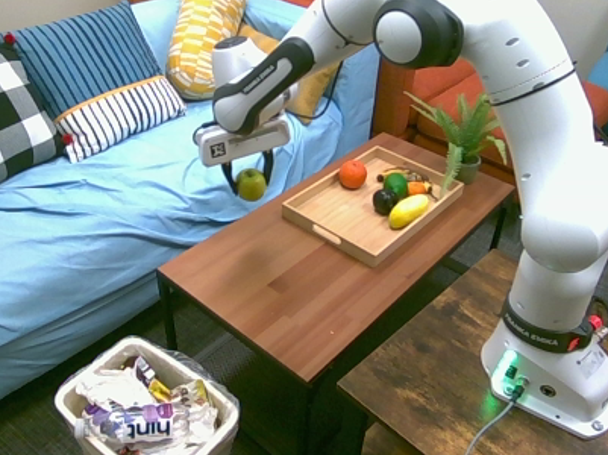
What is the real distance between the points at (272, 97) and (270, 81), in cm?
3.0
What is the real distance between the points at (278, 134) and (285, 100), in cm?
16.8
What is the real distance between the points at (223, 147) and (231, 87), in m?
0.23
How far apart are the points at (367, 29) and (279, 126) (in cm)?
40.7
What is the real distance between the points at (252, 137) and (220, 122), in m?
0.19
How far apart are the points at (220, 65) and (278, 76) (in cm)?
20.5
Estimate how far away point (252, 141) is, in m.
1.27
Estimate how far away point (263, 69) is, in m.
0.99
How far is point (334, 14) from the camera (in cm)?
90.9
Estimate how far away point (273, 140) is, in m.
1.29
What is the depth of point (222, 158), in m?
1.27
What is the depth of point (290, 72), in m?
0.96
